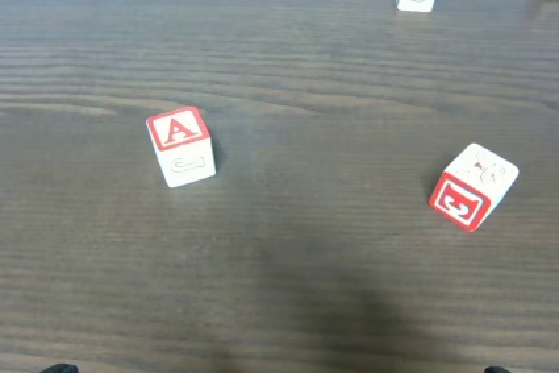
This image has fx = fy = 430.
I'm wondering whether the red-faced cube at 180,136 is less wide than 2.9 in.
Answer: yes
Give me the range from the camera to the red-faced cube at 180,136. Round it. Answer in a sentence.
Answer: The range from the camera to the red-faced cube at 180,136 is 9 in.
